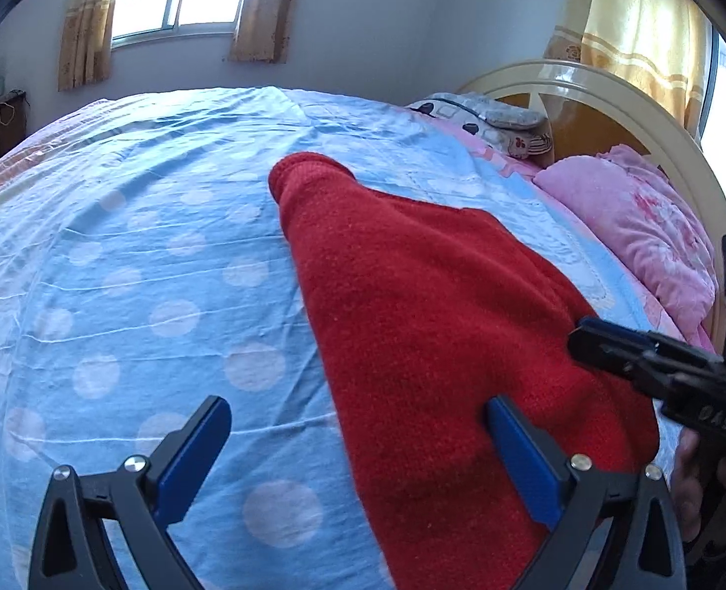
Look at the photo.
Prompt: In this image, is point (276, 344) over 30 centimetres away from the camera? True or false?
Response: False

Prompt: So which is further, the bed at (129, 280) or point (516, 184)?
Response: Point (516, 184)

Prompt: In terms of distance from the camera, does point (557, 122) exceed point (490, 237)? True or false?
Response: True

Prompt: In this photo, does point (258, 513) lie less than 5 centimetres from the point the shot was taken from? True or false?
Response: False

Prompt: Distance of point (100, 290) from the lens?
Response: 13.7 centimetres

Prompt: Distance from point (513, 87) to the bed at (129, 280)?
Response: 155.4 centimetres

Prompt: What's the range from the camera to point (513, 87)?
Response: 103.5 centimetres

